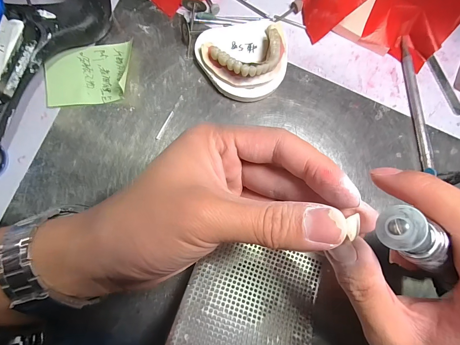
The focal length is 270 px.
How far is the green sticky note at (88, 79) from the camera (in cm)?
22.0
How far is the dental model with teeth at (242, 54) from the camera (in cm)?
21.9
